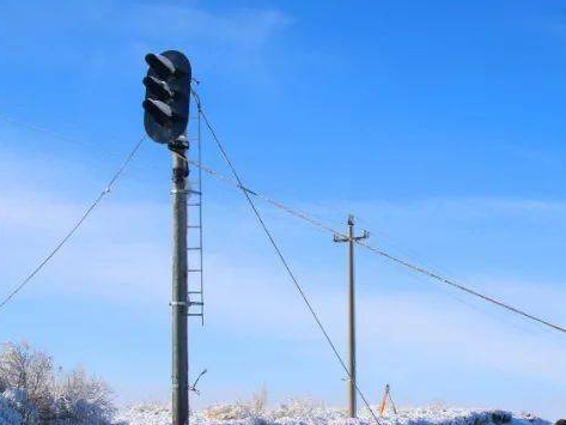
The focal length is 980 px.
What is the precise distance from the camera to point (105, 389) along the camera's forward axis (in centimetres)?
2259

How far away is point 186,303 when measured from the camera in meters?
16.3

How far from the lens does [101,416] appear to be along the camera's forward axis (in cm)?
2193

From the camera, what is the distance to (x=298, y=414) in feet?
111

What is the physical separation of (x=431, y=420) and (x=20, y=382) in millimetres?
22506

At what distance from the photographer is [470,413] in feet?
144

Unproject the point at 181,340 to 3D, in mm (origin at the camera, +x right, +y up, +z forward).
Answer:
(-1644, -2096, 16108)

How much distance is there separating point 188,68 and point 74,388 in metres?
8.42

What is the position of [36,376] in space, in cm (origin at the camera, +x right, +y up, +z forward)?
(-524, -352, 2134)

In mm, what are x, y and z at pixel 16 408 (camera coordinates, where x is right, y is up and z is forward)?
(-5430, -4027, 20432)

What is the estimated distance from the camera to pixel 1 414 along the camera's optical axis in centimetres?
1993

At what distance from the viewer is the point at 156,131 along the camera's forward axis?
16.3 meters

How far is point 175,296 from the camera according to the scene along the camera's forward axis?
1631 cm

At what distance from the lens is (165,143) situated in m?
16.4

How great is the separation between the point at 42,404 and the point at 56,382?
2.12ft
